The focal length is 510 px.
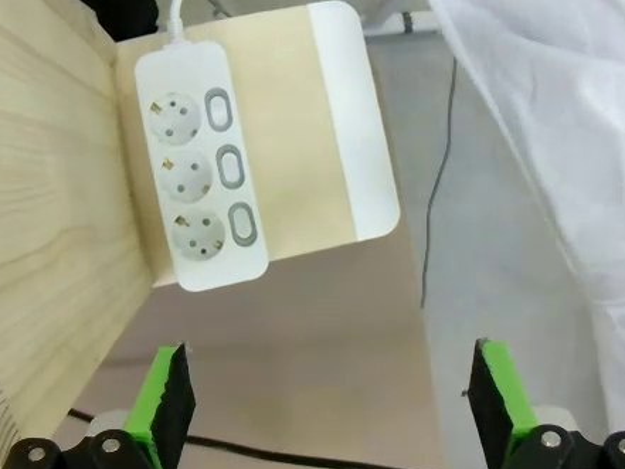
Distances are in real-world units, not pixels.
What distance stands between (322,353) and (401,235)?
0.133m

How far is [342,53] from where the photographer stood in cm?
40.0

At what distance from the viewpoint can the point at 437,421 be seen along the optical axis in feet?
1.655

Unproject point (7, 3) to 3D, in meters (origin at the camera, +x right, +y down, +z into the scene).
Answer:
(-0.125, -0.093, 0.169)

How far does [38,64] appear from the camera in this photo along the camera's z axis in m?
0.204

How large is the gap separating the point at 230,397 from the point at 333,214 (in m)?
0.203

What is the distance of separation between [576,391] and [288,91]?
1632 millimetres

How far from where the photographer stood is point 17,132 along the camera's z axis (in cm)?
17.4

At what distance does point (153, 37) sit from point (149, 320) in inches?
9.73

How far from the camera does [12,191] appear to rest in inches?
6.41

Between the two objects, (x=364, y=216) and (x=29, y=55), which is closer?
(x=29, y=55)

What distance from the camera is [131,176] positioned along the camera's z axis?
385 mm

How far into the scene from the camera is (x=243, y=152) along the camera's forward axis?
1.177ft

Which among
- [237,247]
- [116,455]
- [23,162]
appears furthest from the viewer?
[237,247]

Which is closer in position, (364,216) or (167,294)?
(364,216)

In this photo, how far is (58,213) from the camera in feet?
0.688

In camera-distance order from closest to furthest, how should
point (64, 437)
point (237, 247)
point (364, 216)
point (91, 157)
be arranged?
1. point (91, 157)
2. point (237, 247)
3. point (364, 216)
4. point (64, 437)

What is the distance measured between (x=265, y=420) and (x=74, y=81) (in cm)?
35.3

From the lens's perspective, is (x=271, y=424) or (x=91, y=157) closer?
(x=91, y=157)

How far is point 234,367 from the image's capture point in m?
0.466

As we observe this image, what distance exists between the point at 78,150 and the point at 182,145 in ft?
0.348

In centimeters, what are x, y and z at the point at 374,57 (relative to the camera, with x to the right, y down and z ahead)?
(17.3, -49.0, 136.5)

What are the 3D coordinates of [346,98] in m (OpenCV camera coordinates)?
(0.027, -0.109, 0.405)
